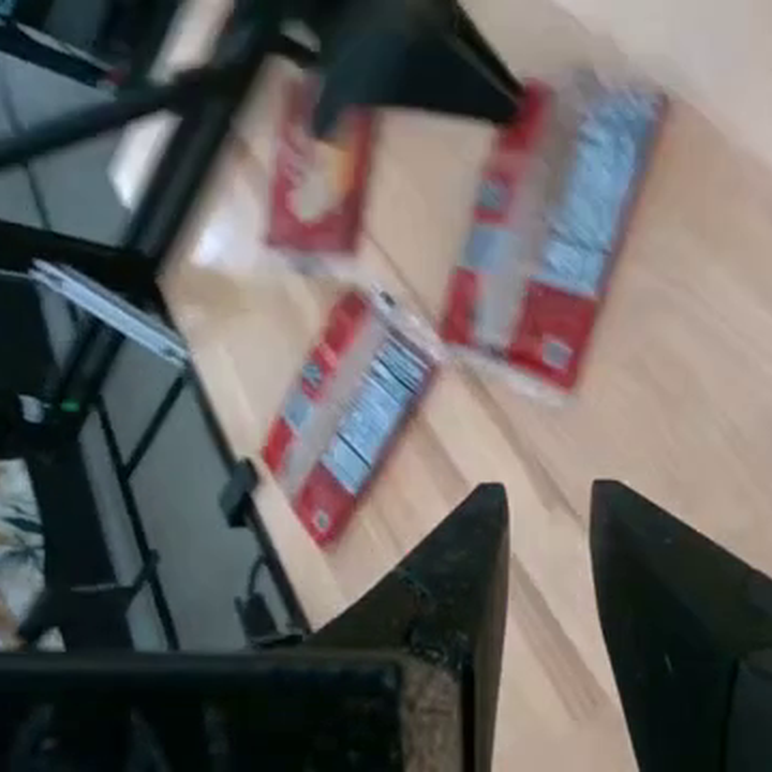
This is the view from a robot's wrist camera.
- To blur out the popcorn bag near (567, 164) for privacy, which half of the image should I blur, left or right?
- right
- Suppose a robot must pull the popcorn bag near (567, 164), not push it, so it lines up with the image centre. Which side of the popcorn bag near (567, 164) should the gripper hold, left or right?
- left
